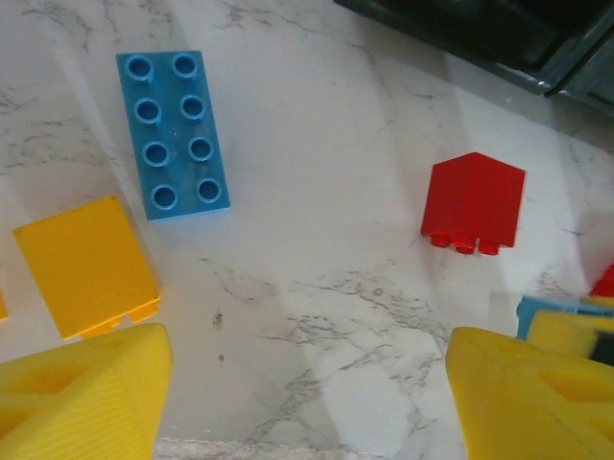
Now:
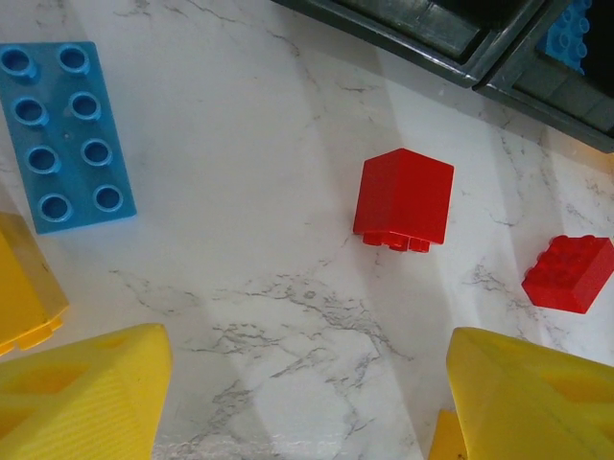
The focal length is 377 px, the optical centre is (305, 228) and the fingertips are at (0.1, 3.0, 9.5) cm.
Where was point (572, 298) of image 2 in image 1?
out of view
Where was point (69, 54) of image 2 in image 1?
[182, 62]
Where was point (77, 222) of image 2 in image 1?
[181, 211]
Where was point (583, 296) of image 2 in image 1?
out of view
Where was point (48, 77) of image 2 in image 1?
[163, 81]
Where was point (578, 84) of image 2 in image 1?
out of view
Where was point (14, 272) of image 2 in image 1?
[134, 252]
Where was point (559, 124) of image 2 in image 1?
out of view
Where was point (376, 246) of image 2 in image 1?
[443, 248]
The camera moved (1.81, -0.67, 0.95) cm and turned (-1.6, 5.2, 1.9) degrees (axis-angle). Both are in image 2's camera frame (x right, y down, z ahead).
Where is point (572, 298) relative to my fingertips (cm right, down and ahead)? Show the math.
In image 1: out of view, so can't triangulate
Depth ≈ 21.4 cm
Right of the camera = (x - centre x) * depth / focal length = (572 - 305) * 21.4 / 377 = 15.2 cm
Down from the camera = (y - centre y) * depth / focal length = (298 - 228) * 21.4 / 377 = 4.0 cm
From the fingertips = (right, down, depth) - fingertips = (15.2, 4.0, 21.4) - (0.1, 3.0, 9.5) = (15.1, 1.0, 11.9) cm
Is that point where the fingertips would close? no
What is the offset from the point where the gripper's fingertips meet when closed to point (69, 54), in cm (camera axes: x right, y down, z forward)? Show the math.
In image 1: (182, 62)
Lens distortion: small
Without the rotation = (182, 62) rotated by (1.6, -5.2, -1.9) degrees = (135, 48)
Parallax in x = 135 - 69 = 66 px
Pixels from centre = 135 - 305 = -170 px
Depth = (focal length * move right - pixels from centre * move ahead) / parallax = (377 * 1.81 - (-170) * 0.95) / 66 = (682.37 - (-161.5)) / 66 = 843.87 / 66 = 12.8 cm
Right of the camera = (x - centre x) * depth / focal length = (69 - 305) * 12.8 / 377 = -8.0 cm
Down from the camera = (y - centre y) * depth / focal length = (54 - 228) * 12.8 / 377 = -5.9 cm
From the fingertips = (right, down, depth) - fingertips = (-8.0, -5.9, 12.8) - (0.1, 3.0, 9.5) = (-8.1, -8.9, 3.3) cm
Is that point where the fingertips would close? no
